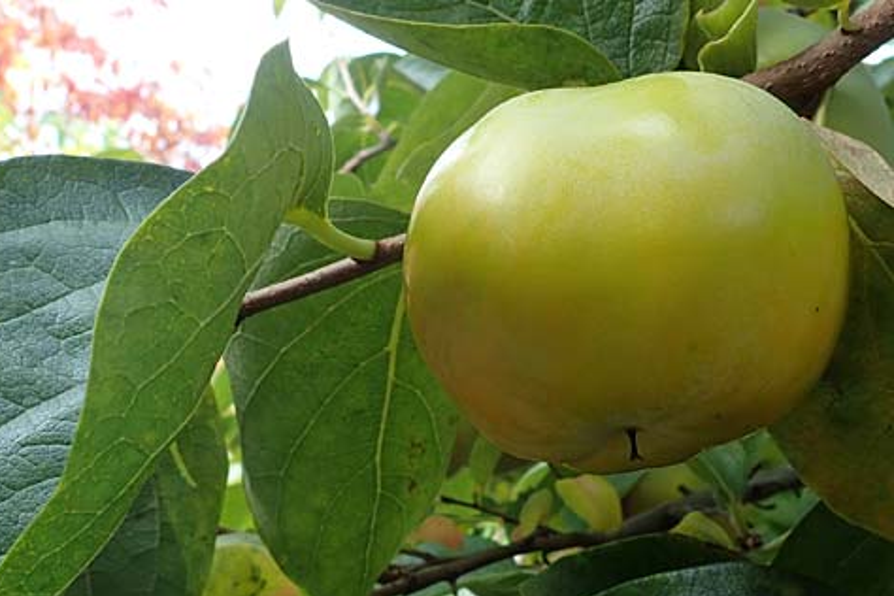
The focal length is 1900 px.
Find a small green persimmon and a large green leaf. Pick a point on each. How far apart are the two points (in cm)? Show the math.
Small green persimmon: pixel (627, 270), depth ≈ 28.0 cm
Large green leaf: pixel (153, 363), depth ≈ 27.7 cm
Offset across the image ≈ 7.1 cm
Depth offset = 28.0 - 27.7 = 0.3 cm
Straight-line distance = √(offset across the image² + depth offset²) = √(7.1² + 0.3²) = 7.1 cm
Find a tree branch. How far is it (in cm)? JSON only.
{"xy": [447, 576], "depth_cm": 50.3}
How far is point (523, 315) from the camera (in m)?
0.287
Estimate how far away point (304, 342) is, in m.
0.392
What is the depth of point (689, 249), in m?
0.280
